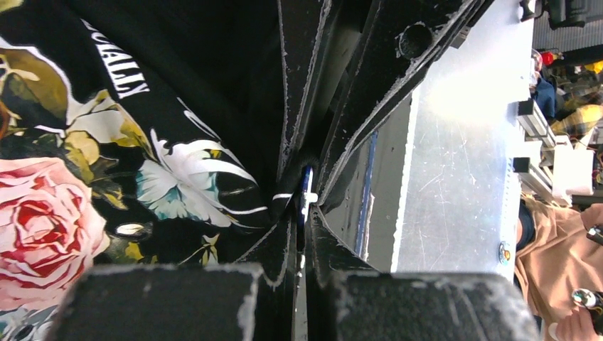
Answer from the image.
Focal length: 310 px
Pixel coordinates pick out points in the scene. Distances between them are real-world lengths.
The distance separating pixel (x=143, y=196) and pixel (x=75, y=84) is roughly 2.1in.
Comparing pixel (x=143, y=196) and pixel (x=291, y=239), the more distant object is pixel (x=143, y=196).
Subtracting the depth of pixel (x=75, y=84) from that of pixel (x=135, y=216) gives 0.8in.
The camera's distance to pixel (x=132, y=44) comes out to 5.0in.
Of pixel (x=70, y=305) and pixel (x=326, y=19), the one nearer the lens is pixel (x=70, y=305).
